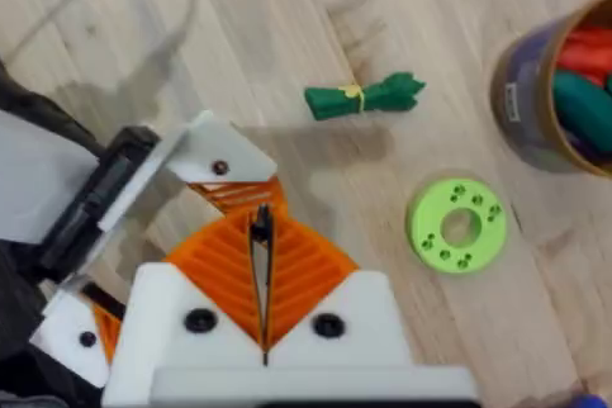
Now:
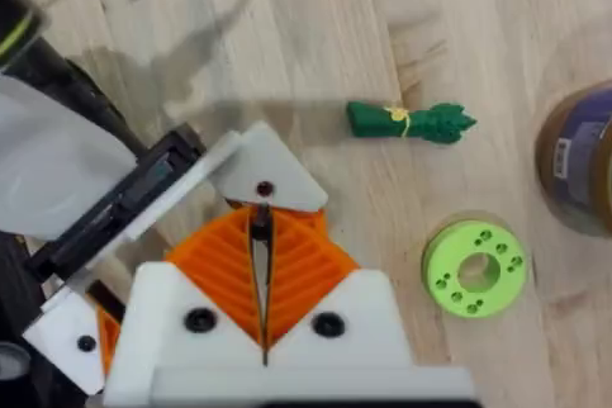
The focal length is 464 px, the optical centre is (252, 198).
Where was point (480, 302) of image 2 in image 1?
[469, 256]
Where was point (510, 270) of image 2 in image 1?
[490, 220]
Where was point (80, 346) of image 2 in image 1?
[81, 341]
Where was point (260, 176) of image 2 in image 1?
[213, 157]
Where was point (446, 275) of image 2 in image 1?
[430, 235]
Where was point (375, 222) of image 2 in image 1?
[353, 197]
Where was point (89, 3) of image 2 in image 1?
[52, 44]
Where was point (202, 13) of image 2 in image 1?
[155, 34]
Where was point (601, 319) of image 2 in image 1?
[592, 253]
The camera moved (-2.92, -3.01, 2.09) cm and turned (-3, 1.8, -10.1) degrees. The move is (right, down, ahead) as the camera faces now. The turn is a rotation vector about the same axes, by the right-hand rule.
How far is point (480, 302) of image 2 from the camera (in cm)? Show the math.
In image 1: (469, 256)
Lens distortion: small
Corrected for the turn = (469, 256) rotated by (3, -1.8, 10.1) degrees = (439, 266)
Shift in x = 439 - 480 = -41 px
Pixels from centre = 439 - 252 = 187 px
Depth = (focal length × move right - pixels from centre × move ahead) / shift = (464 × (-2.92) - 187 × 2.09) / (-41) = (-1354.88 - 390.83) / (-41) = -1745.71 / (-41) = 42.6 cm
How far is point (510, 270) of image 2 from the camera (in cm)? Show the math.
In image 1: (490, 220)
Lens distortion: small
Corrected for the turn = (490, 220) rotated by (3, -1.8, 10.1) degrees = (466, 235)
Shift in x = 466 - 510 = -44 px
Pixels from centre = 466 - 252 = 214 px
Depth = (focal length × move right - pixels from centre × move ahead) / shift = (464 × (-2.92) - 214 × 2.09) / (-44) = (-1354.88 - 447.26) / (-44) = -1802.14 / (-44) = 41.0 cm
